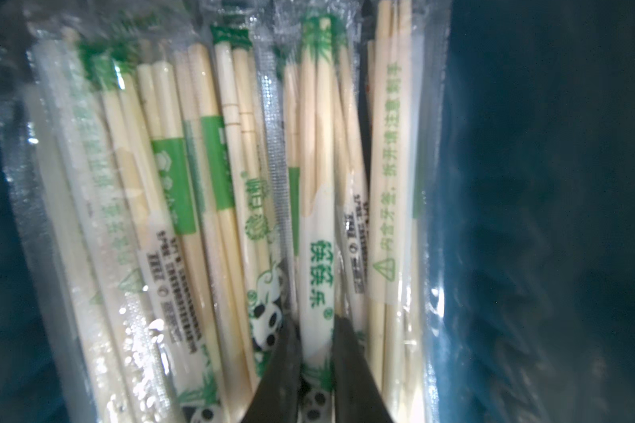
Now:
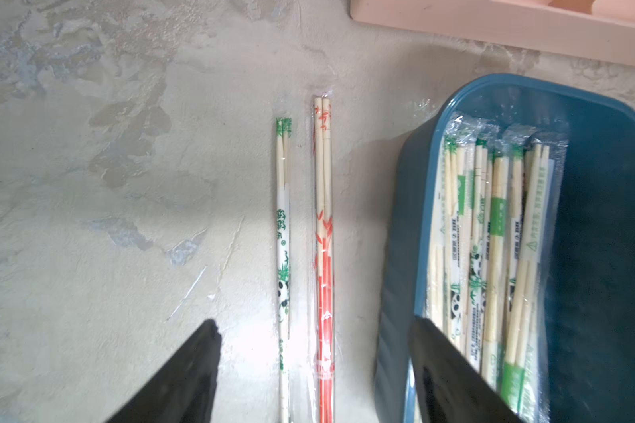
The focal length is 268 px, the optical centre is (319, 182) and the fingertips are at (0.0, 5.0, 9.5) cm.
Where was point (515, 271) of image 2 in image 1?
[363, 320]
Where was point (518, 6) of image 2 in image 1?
out of view
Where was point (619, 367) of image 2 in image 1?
out of view
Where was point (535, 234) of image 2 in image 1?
[389, 241]
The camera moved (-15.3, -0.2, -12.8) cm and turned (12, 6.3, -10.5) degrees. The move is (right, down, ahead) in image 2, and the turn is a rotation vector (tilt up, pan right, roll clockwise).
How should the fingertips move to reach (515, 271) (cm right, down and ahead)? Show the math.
Match in image 1: (363, 320)
Lens distortion: small
Corrected for the turn = (363, 320) rotated by (-12, -6.3, 10.5) degrees = (302, 403)
Disparity in x = 302 - 515 = -213 px
Pixels from centre = 302 - 319 = -17 px
Depth = (focal length · move right - pixels from centre · move ahead) / disparity = (268 · (-15.3) - (-17) · (-12.8)) / (-213) = (-4100.4 - 217.6) / (-213) = -4318 / (-213) = 20.3 cm
Right of the camera ≈ 14.9 cm
Down from the camera ≈ 6.4 cm
Offset = (right, down, depth) - fingertips = (14.9, 6.4, 20.3) - (0.0, 5.0, 9.5) = (14.9, 1.4, 10.8) cm
Between the fingers? no
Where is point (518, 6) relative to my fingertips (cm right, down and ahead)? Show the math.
Match in image 1: out of view, so can't triangulate
Depth by eye ≈ 17.4 cm
Right of the camera ≈ 13.0 cm
Down from the camera ≈ -10.8 cm
Offset = (right, down, depth) - fingertips = (13.0, -10.8, 17.4) - (0.0, 5.0, 9.5) = (13.0, -15.8, 7.9) cm
Between the fingers? no
